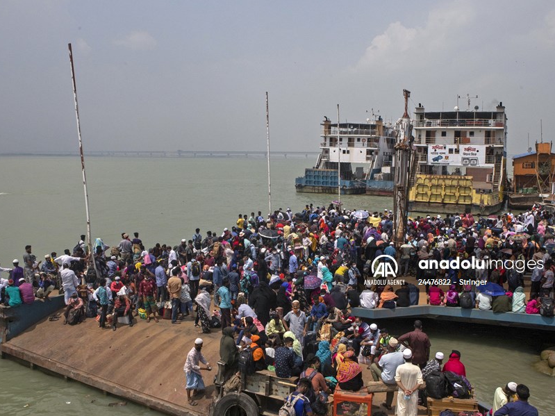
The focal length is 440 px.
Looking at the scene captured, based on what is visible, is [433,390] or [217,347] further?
[217,347]

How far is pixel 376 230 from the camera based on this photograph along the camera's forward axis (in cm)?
1566

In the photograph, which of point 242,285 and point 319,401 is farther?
point 242,285

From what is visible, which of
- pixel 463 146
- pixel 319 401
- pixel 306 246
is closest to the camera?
pixel 319 401

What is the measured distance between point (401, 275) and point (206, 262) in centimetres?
569

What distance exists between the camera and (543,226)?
54.8ft

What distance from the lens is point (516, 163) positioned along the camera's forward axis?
121 feet

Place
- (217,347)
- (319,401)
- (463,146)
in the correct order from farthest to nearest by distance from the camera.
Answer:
(463,146)
(217,347)
(319,401)

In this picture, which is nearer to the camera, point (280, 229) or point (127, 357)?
point (127, 357)

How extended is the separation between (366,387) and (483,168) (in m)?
36.4

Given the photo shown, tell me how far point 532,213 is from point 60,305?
1971 cm

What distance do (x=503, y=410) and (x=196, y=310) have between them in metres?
7.00

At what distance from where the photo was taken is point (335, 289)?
9936mm

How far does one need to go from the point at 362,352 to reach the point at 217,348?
3.14 m

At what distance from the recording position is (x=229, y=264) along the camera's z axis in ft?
42.2

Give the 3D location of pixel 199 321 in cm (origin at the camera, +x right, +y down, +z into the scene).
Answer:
(-177, 261, 1037)

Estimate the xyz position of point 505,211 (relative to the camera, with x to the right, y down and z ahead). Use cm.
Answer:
(1884, 29, 3565)

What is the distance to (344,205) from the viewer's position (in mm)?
41420

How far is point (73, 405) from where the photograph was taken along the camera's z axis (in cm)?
933

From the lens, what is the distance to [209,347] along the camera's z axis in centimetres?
940

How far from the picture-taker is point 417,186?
117 feet

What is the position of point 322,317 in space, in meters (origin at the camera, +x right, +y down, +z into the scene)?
(0.91, 2.19, 8.87)

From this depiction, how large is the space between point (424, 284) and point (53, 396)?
9.33 metres
